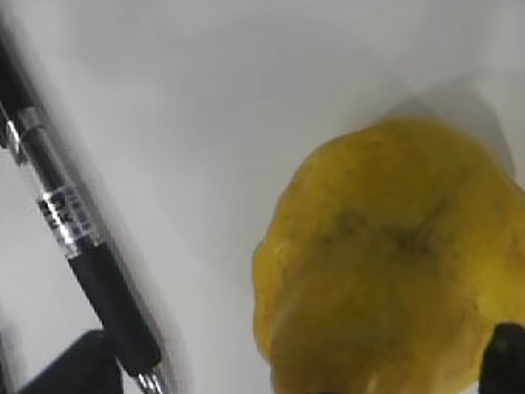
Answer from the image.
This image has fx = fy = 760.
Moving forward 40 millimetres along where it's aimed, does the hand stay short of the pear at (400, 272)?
No.
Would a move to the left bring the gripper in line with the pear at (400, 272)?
No.
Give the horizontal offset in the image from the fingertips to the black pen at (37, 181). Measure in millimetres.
Left 71 millimetres.
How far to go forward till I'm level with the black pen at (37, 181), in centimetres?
9.8 centimetres.
